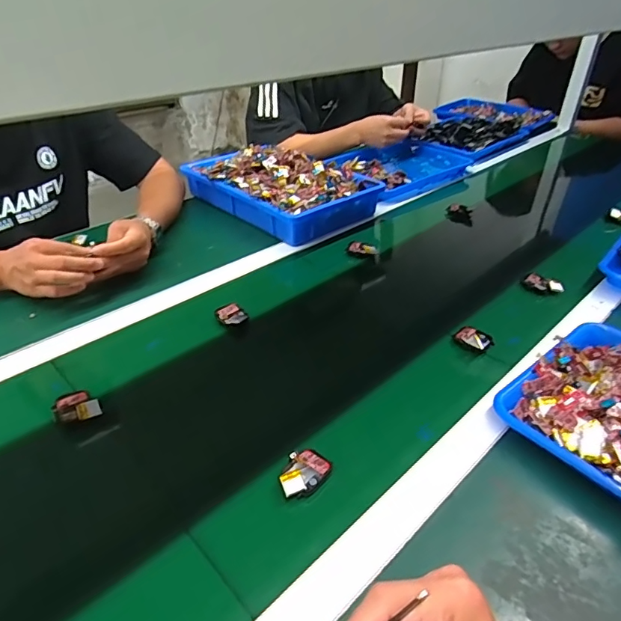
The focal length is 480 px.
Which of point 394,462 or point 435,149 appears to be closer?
point 394,462

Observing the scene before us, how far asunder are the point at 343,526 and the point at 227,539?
0.101m

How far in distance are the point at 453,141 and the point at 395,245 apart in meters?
1.481

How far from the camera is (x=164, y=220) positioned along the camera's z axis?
0.838 metres

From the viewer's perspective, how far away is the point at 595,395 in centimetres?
50.0

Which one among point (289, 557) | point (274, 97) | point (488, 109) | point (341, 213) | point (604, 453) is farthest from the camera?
point (488, 109)

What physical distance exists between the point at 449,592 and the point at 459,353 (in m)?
0.383

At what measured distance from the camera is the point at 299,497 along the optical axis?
0.443 m

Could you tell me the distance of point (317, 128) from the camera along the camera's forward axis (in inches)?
52.42

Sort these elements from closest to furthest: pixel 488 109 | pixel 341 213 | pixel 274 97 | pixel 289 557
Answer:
pixel 289 557
pixel 341 213
pixel 274 97
pixel 488 109

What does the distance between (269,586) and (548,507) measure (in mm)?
259

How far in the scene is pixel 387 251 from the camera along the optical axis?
2.844 m

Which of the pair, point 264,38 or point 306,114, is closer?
point 264,38

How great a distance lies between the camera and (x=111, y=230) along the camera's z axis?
720 millimetres

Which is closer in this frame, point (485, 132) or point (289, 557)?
point (289, 557)

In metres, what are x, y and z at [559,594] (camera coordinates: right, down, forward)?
(0.194, 0.222, 0.376)

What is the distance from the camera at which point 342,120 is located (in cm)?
138.9

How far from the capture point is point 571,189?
6.337 ft

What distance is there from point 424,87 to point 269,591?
2538 millimetres

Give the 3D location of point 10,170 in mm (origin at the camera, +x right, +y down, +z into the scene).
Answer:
(-514, -241, 827)

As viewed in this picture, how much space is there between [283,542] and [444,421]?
21.9 cm

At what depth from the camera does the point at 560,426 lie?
1.562 ft

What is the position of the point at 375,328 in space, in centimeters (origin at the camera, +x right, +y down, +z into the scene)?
(19.2, 5.5, 143.3)
